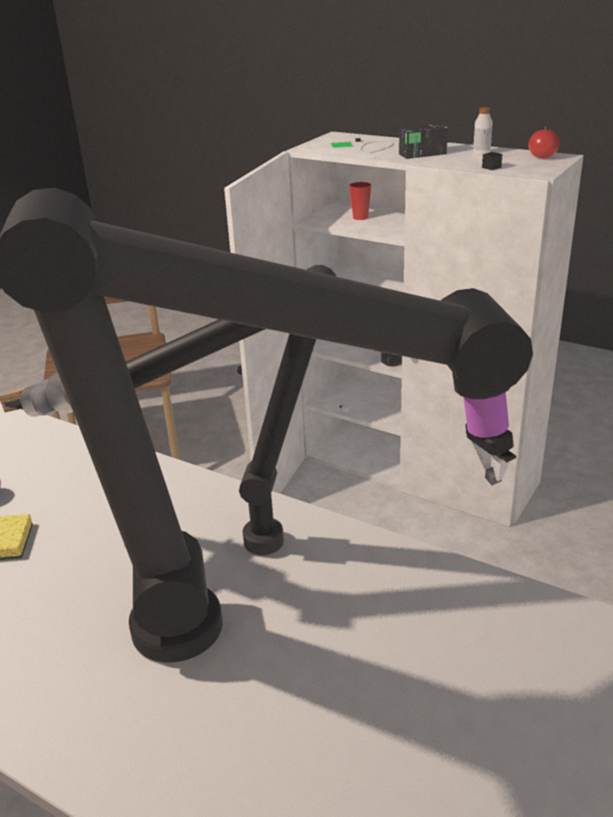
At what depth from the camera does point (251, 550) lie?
4.572 feet

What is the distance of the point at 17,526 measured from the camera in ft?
4.770

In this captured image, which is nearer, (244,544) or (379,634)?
(379,634)

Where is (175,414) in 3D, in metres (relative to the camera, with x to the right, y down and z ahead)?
(-0.565, 0.026, 3.462)

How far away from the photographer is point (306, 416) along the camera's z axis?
119.93 inches

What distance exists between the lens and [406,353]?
1.065 meters

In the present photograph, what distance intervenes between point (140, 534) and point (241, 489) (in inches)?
10.20

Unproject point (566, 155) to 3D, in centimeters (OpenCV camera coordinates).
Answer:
(75.7, -73.8, 234.4)

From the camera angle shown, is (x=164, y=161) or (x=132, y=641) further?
(x=164, y=161)

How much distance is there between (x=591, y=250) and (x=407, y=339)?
9.469ft

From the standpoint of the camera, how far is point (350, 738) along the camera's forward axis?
1078 millimetres

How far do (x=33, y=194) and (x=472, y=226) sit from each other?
1.602m

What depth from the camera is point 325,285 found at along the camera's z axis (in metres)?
1.001

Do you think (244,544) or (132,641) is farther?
(244,544)

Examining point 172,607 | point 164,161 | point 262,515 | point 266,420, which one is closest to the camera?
point 172,607

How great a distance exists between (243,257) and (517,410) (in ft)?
5.566

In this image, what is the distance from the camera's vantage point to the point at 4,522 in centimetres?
146.5

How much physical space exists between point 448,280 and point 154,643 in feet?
5.159

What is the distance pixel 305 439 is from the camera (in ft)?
10.124

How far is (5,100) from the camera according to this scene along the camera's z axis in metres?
4.497

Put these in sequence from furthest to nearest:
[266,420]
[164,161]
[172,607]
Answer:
[164,161] → [266,420] → [172,607]

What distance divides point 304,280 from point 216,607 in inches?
21.62

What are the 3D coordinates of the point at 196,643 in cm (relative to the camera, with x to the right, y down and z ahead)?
(-16.3, 34.9, 119.5)
